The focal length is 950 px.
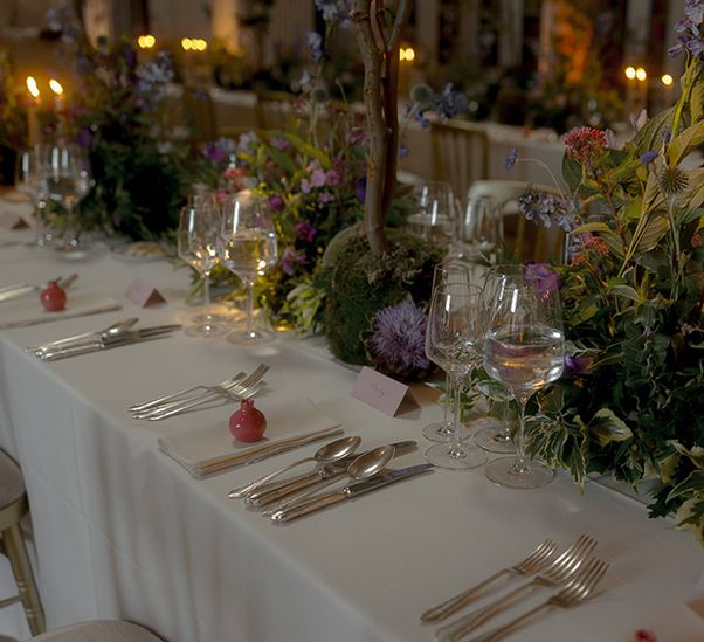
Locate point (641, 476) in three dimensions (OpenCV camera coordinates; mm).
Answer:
(339, 182, 1104)

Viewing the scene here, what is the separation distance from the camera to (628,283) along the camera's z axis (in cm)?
113

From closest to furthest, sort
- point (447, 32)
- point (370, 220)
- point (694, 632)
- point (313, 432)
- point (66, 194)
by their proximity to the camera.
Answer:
point (694, 632) → point (313, 432) → point (370, 220) → point (66, 194) → point (447, 32)

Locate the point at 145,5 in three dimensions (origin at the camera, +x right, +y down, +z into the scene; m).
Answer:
(-2.39, -3.66, 11.09)

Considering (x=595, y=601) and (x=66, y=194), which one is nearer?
(x=595, y=601)

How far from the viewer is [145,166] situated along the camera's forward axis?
7.81 ft

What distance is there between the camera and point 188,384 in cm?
153

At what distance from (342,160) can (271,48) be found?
7.91m

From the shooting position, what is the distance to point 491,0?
7.94m

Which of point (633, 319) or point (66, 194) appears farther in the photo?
point (66, 194)

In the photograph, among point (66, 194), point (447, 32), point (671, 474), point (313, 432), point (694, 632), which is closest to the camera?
point (694, 632)

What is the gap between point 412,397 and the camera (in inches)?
57.2

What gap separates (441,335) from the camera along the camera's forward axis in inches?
47.5

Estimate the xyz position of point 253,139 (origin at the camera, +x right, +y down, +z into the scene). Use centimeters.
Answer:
(-21, -38, 201)

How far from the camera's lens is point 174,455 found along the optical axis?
1.27 metres

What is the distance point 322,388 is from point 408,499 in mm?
396

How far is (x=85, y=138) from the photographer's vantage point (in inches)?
94.1

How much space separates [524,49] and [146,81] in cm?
603

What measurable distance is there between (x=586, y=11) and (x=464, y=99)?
14.6 ft

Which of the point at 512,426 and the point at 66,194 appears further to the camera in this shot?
the point at 66,194

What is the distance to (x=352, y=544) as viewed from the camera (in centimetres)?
107

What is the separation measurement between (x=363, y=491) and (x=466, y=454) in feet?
0.55

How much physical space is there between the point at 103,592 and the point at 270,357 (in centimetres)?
46
